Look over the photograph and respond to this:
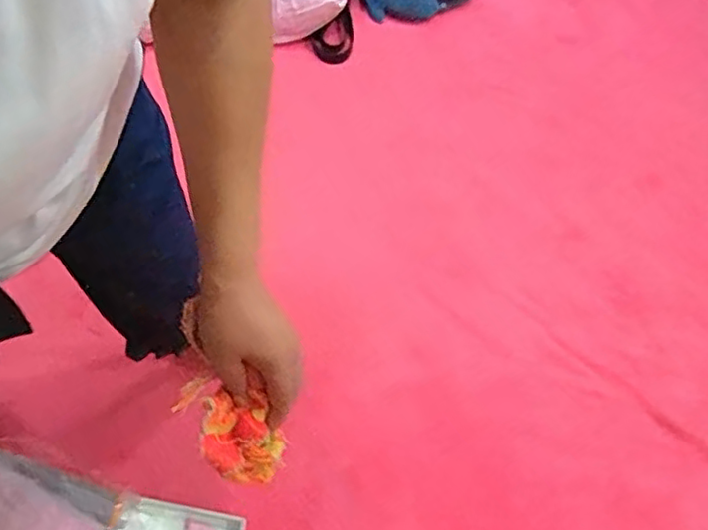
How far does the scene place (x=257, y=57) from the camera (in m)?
0.421

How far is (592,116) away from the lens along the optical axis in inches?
74.89

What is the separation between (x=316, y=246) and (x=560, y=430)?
61.4cm

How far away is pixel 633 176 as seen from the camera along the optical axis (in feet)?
5.933

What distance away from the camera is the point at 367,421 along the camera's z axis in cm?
129.0

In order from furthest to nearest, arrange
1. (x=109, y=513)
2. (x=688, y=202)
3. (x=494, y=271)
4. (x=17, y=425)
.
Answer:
(x=688, y=202) → (x=494, y=271) → (x=17, y=425) → (x=109, y=513)

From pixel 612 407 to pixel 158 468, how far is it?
35.97 inches

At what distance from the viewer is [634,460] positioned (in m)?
1.337

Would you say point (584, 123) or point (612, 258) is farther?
point (584, 123)

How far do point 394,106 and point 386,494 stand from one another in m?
0.981

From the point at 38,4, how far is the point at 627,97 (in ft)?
6.500

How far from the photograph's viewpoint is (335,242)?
144.7 centimetres

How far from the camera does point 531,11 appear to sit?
1.947m

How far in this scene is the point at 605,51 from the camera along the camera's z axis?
1991 mm

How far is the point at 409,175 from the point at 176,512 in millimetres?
1039

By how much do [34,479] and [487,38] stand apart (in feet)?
5.394

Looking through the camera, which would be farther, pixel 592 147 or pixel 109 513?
pixel 592 147

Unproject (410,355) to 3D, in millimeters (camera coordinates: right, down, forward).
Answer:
(108, 189, 1361)

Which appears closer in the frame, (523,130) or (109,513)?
(109,513)

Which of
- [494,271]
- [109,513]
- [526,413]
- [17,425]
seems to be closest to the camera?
[109,513]

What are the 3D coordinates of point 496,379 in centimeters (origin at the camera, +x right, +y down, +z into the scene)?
(27.9, 23.5, 136.6)

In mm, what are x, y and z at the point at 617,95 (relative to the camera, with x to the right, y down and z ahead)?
(724, -477, 1951)

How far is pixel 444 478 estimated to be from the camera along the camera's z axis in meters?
1.240
